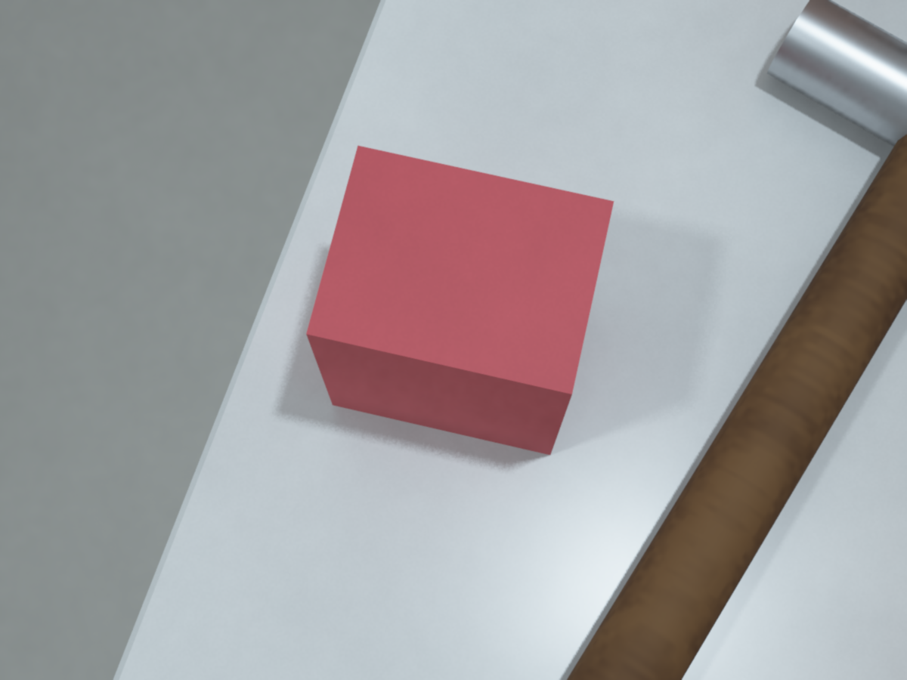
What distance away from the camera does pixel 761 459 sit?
36.3cm

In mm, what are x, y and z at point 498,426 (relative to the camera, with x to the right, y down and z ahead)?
(12, 23, 369)

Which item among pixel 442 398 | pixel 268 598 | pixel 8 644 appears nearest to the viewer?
pixel 442 398

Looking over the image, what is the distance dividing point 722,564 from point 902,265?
9.7 cm

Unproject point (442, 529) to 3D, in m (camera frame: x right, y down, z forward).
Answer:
(-0.003, 0.052, 0.383)

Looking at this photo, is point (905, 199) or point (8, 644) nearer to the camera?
point (905, 199)

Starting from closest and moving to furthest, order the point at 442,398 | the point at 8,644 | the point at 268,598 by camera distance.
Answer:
the point at 442,398 → the point at 268,598 → the point at 8,644

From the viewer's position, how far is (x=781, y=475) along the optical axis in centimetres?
36.3

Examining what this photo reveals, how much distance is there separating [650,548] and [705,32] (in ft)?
0.532

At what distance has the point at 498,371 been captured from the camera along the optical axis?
32.0 centimetres

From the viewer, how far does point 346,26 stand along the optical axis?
1313 millimetres

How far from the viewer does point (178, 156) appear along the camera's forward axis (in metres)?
1.277

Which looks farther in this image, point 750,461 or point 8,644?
point 8,644

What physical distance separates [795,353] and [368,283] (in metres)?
0.122

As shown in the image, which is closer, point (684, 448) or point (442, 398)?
point (442, 398)

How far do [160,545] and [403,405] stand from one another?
33.75 inches

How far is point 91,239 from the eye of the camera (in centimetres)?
125.5

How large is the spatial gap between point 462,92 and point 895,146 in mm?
127

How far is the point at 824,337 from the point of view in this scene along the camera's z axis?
0.372 m

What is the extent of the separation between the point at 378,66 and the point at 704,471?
6.19 inches

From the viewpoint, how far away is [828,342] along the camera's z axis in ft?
1.218

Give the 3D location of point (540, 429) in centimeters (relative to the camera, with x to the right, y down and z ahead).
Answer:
(2.3, 2.3, 36.1)

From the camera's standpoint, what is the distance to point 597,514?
1.261 ft
